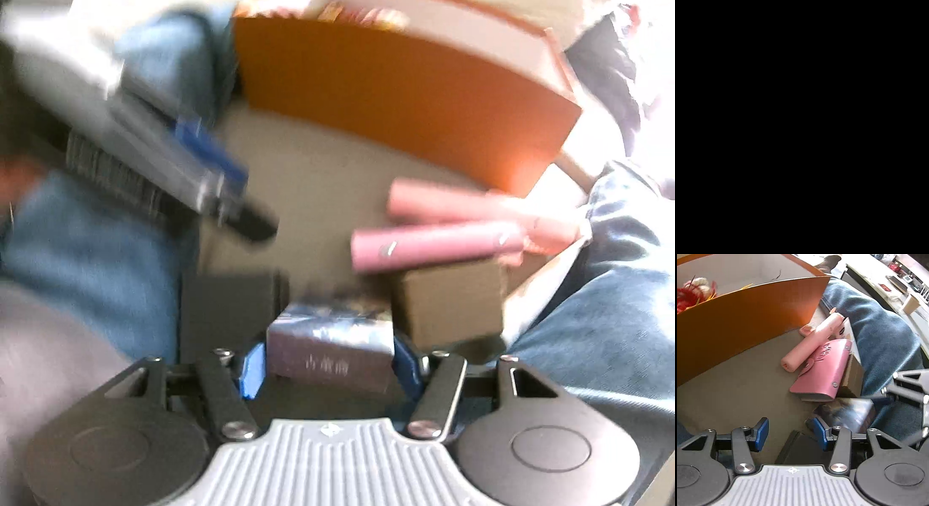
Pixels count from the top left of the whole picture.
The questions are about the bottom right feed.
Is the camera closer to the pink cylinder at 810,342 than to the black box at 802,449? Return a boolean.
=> False
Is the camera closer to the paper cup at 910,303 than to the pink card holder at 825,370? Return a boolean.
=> False
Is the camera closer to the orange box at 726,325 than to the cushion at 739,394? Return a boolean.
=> True
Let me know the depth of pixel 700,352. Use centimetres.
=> 17.7 centimetres
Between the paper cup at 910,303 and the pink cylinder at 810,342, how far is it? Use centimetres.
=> 61.8 centimetres
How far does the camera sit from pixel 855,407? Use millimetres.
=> 194 millimetres
